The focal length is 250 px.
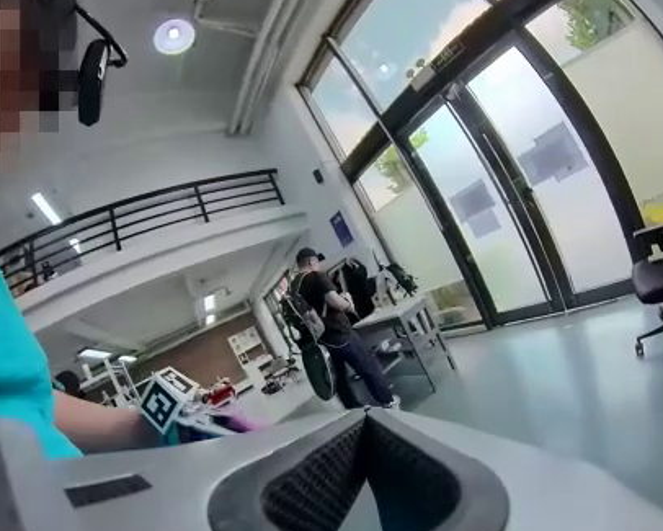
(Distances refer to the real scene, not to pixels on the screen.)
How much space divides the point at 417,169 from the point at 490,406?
246.6 centimetres

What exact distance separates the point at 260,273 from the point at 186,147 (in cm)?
323.6

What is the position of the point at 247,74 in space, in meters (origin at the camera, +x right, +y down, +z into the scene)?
(-1.412, -3.044, 3.450)

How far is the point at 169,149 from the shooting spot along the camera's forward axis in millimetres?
3800

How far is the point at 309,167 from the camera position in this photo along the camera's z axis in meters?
3.686

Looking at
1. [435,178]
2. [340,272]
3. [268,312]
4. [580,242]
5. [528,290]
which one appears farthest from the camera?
[268,312]

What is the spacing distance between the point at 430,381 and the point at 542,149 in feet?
7.415

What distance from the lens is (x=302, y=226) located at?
413.3 cm

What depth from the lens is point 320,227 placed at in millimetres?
3895

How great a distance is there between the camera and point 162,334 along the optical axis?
21.229 ft

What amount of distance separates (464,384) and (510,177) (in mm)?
1907

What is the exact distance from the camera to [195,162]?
154.22 inches

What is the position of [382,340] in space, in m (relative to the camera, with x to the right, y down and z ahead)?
(0.539, 0.801, 2.512)

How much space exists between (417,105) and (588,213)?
198.0cm

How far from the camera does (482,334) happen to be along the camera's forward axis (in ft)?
7.849

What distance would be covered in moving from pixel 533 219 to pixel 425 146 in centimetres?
137.5

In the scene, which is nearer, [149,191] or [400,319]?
[400,319]

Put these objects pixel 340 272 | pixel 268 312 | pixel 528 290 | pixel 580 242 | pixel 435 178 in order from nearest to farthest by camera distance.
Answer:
pixel 580 242 < pixel 528 290 < pixel 435 178 < pixel 340 272 < pixel 268 312

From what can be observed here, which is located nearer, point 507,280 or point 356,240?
point 507,280

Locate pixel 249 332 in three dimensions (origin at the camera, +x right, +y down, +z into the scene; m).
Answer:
(-2.748, 2.157, 7.900)

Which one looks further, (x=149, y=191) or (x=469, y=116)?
(x=149, y=191)

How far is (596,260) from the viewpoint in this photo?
1.400 metres

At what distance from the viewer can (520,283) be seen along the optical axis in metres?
2.038
